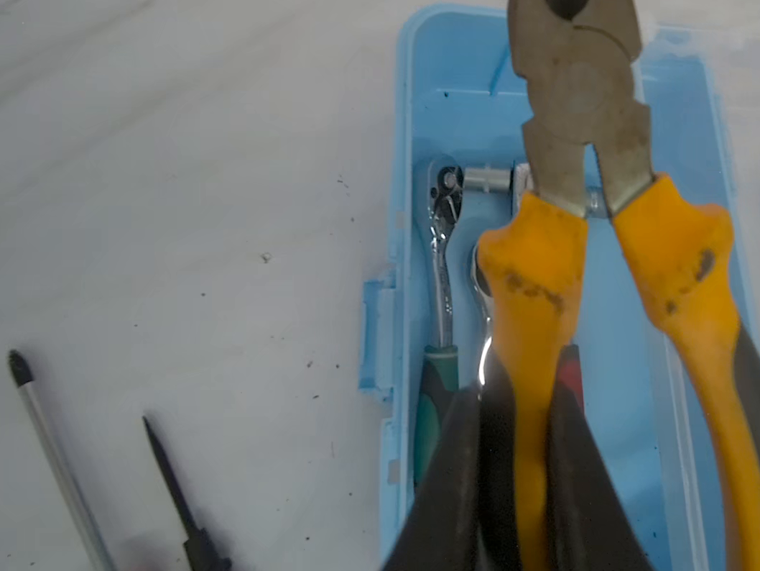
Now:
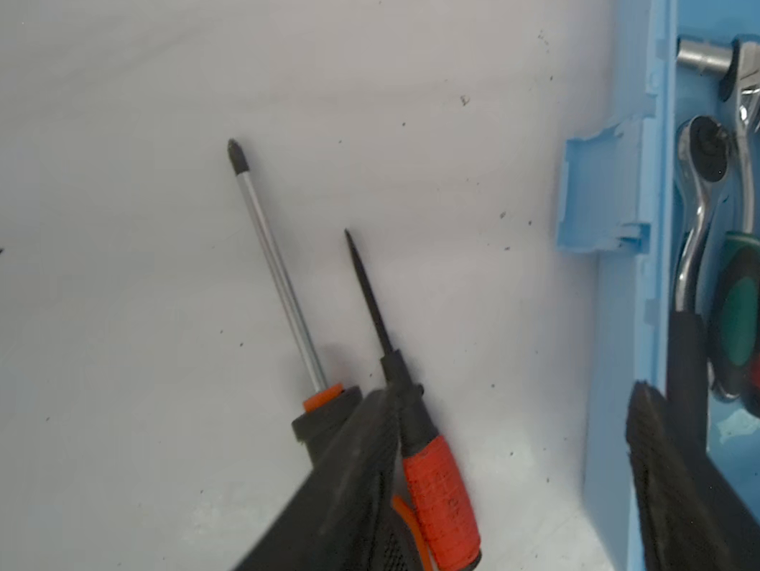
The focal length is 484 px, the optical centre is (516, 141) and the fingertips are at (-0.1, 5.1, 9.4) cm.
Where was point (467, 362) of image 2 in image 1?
[279, 522]
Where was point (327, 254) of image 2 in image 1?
[126, 444]
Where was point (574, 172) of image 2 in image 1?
[370, 314]
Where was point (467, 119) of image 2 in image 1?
[269, 276]
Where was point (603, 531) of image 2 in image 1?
out of view
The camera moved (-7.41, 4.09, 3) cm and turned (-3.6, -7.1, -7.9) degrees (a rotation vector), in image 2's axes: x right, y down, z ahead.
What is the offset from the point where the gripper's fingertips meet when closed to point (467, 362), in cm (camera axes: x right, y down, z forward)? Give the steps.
Match in image 1: (279, 522)
Lens distortion: small
Without the rotation = (279, 522) rotated by (3.6, 7.1, 7.9) degrees = (315, 428)
Disparity in x = 315 - 467 = -152 px
Pixels from centre = 315 - 516 = -201 px
Depth = (focal length * move right - pixels from centre * move ahead) / disparity = (484 * (-7.41) - (-201) * 3) / (-152) = (-3586.44 - (-603)) / (-152) = -2983.44 / (-152) = 19.6 cm
Right of the camera ~ -2.0 cm
Down from the camera ~ 8.4 cm
From the fingertips = (right, down, depth) - fingertips = (-2.0, 8.4, 19.6) - (-0.1, 5.1, 9.4) = (-1.9, 3.3, 10.2) cm
Between the fingers? no
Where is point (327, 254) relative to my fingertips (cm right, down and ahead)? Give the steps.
Match in image 1: (126, 444)
Lens distortion: small
Without the rotation = (126, 444) rotated by (3.6, 7.1, 7.9) degrees = (196, 334)
Disparity in x = 196 - 327 = -131 px
Pixels from centre = 196 - 516 = -320 px
Depth = (focal length * move right - pixels from centre * move ahead) / disparity = (484 * (-7.41) - (-320) * 3) / (-131) = (-3586.44 - (-960)) / (-131) = -2626.44 / (-131) = 20.0 cm
Right of the camera ~ -7.8 cm
Down from the camera ~ 4.4 cm
From the fingertips = (right, down, depth) - fingertips = (-7.8, 4.4, 20.0) - (-0.1, 5.1, 9.4) = (-7.7, -0.7, 10.6) cm
Between the fingers? no
